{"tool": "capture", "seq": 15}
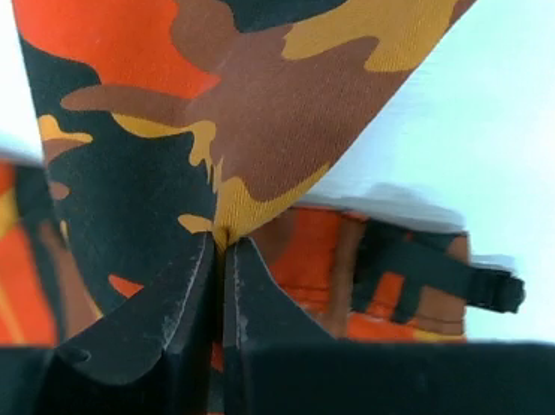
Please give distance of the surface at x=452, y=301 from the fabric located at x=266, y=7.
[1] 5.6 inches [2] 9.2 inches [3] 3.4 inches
1
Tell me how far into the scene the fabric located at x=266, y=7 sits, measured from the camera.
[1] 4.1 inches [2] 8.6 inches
2
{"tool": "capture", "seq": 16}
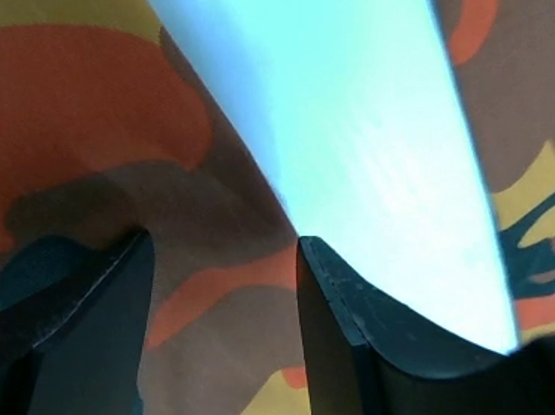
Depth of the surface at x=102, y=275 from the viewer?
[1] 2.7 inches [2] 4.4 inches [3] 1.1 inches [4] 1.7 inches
2
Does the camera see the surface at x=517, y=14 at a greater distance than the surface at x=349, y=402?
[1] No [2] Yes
2
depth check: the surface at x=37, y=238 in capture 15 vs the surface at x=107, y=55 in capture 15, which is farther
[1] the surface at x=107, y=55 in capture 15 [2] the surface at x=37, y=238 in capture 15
2
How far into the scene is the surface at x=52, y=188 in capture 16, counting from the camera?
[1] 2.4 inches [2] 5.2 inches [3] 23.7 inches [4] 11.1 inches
2
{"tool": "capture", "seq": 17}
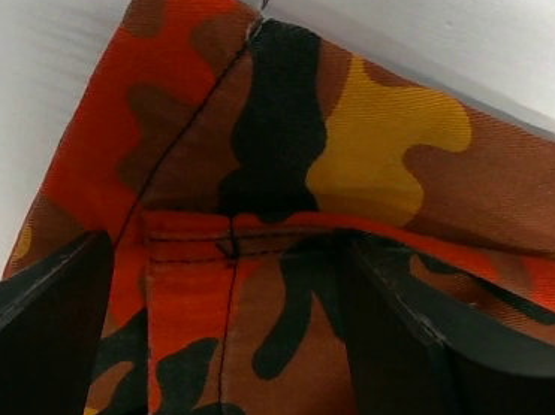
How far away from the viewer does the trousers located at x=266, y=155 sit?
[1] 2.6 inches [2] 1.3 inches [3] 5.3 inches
3
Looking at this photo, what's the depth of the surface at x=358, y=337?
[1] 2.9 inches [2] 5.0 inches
2
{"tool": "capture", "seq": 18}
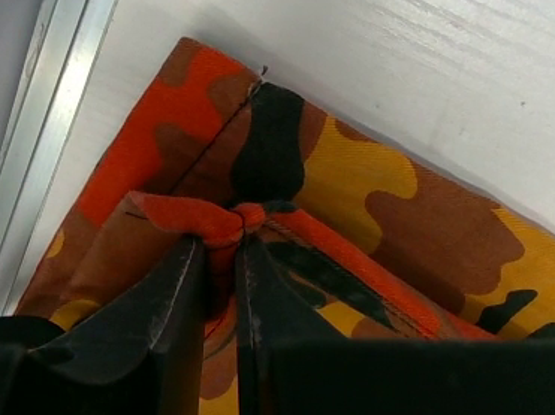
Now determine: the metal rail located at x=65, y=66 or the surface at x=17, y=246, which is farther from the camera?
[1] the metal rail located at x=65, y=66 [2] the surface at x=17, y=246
2
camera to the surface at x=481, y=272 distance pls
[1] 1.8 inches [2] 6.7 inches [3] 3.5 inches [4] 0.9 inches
2
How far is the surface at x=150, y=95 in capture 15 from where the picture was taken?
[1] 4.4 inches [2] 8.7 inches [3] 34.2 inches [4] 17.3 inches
2
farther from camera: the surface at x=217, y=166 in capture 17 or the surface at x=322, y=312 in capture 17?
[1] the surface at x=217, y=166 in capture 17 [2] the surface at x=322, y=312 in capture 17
2
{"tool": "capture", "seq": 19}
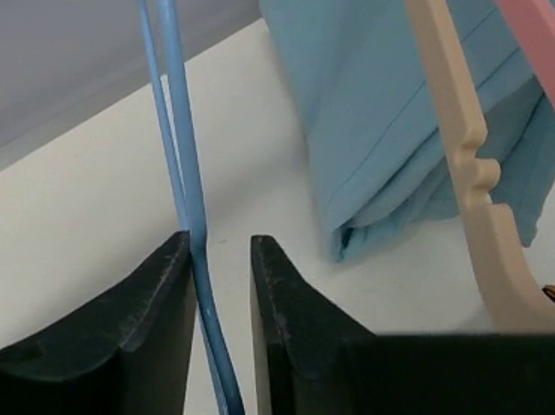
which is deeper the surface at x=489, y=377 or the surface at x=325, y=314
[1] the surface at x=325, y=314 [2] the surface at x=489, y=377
1
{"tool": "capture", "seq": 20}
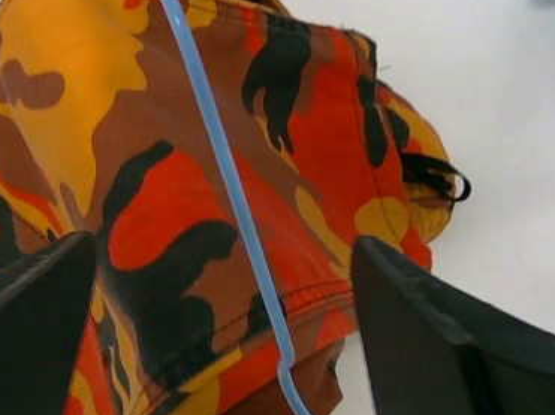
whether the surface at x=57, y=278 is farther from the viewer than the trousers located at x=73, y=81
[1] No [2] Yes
1
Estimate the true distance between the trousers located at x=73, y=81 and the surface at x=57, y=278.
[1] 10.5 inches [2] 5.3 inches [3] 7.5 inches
2
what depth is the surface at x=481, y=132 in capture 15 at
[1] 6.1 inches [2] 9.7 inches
2
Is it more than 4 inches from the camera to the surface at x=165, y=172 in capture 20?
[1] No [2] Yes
2
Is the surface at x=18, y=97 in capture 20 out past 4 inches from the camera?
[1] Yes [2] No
1
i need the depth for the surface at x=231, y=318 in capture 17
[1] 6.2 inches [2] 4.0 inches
1
